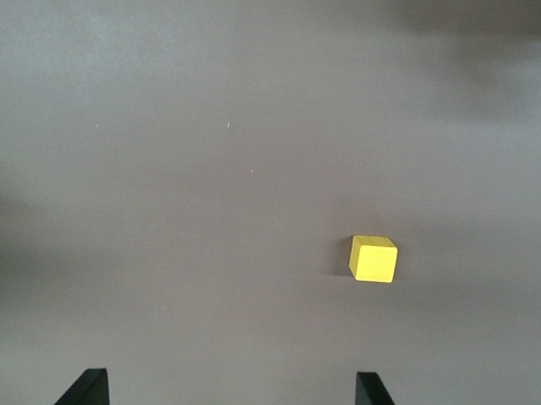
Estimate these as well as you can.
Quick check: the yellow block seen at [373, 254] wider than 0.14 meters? nope
